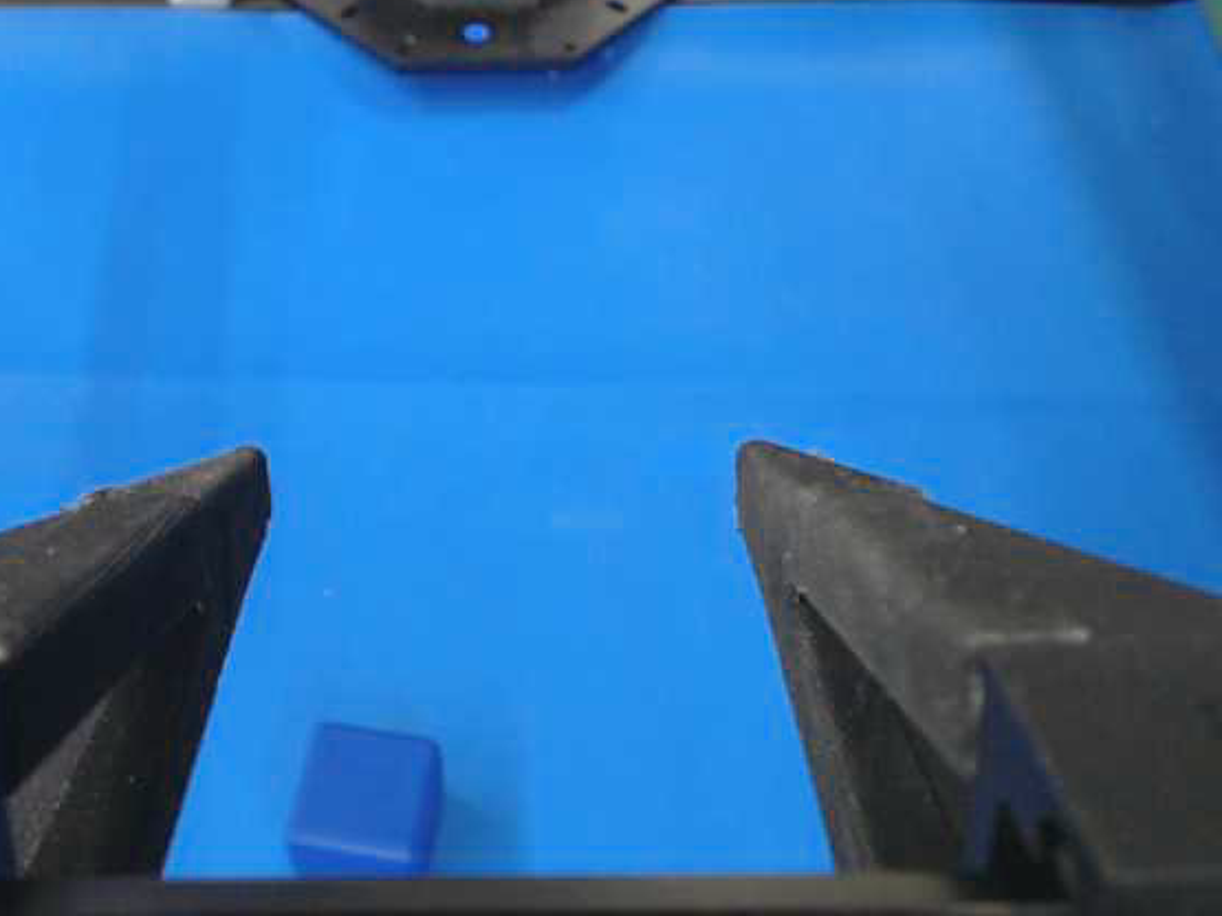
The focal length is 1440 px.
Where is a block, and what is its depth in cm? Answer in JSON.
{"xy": [366, 800], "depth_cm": 41.8}
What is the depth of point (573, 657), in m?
0.488
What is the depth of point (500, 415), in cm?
54.9
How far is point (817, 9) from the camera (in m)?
0.695
